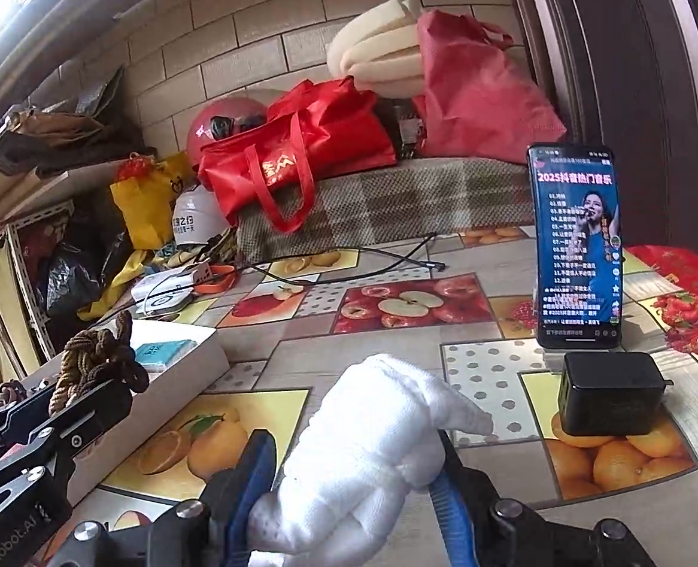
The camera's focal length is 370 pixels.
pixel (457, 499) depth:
7.5 cm
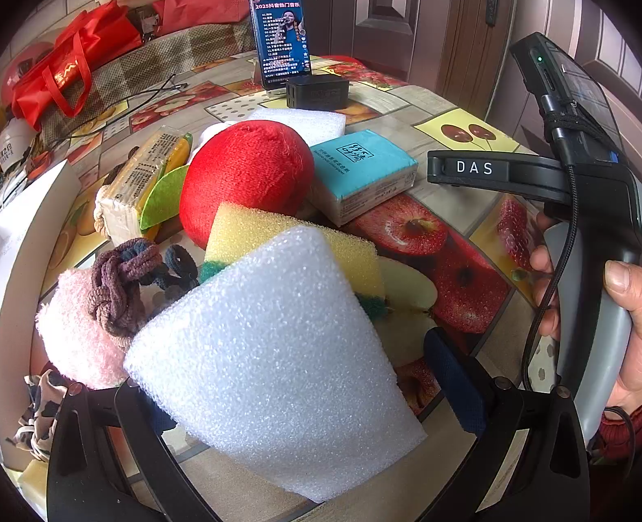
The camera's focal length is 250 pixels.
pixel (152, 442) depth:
3.9 cm
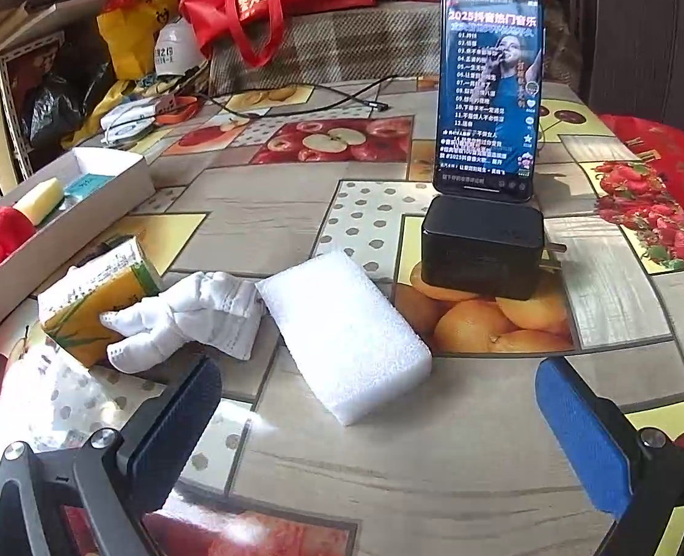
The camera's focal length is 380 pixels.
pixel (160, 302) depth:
16.8 cm
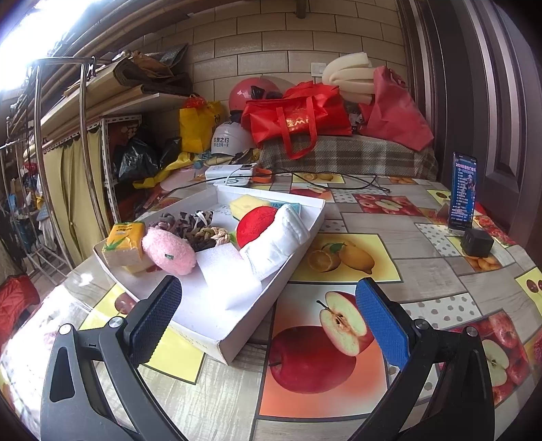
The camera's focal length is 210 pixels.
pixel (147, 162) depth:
83.9 cm
